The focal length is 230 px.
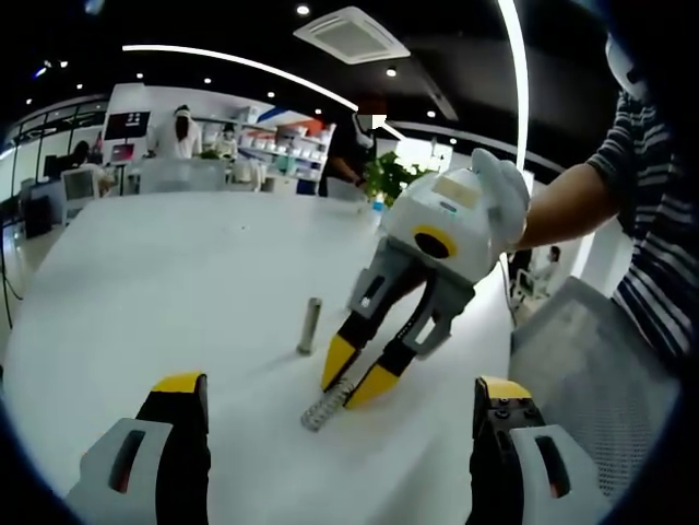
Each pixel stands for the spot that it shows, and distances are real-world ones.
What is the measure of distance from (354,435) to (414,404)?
0.222 feet

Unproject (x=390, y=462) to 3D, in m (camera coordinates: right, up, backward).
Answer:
(0.032, -0.136, -0.121)

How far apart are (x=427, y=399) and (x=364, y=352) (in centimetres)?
8.3

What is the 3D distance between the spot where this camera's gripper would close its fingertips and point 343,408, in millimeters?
69

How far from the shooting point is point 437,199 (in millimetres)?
108

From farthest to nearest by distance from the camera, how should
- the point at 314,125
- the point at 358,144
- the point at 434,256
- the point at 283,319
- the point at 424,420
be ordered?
the point at 314,125 > the point at 358,144 > the point at 283,319 > the point at 424,420 > the point at 434,256

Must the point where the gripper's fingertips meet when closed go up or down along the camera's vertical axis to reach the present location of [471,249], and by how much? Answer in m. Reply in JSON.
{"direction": "up", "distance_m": 0.070}

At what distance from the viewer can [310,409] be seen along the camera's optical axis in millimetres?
149

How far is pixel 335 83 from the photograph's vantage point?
11.516 ft

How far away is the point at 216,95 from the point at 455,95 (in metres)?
4.718

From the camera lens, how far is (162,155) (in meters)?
1.388

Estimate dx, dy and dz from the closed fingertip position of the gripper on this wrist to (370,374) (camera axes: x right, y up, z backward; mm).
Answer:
(15, -17, -41)

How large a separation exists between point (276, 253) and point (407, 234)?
0.334 metres

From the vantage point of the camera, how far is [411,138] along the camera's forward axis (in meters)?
4.965

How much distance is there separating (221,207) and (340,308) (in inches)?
23.81

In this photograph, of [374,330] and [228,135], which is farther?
[228,135]

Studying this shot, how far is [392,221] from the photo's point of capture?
13.8cm

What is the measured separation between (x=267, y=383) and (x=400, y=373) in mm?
106

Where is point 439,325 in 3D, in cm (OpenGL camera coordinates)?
(6.8, -3.9, -15.3)

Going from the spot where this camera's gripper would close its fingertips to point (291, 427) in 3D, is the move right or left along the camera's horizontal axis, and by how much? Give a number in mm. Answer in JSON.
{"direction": "left", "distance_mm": 42}

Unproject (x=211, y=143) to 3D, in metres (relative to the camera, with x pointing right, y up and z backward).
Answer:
(-2.741, 2.606, -3.610)

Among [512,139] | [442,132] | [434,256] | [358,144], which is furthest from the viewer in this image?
[442,132]

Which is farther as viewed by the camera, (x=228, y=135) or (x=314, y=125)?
(x=314, y=125)

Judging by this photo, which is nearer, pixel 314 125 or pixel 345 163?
pixel 345 163

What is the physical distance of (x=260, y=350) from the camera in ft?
0.646

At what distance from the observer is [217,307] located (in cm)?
23.3

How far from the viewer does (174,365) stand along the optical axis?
143 millimetres
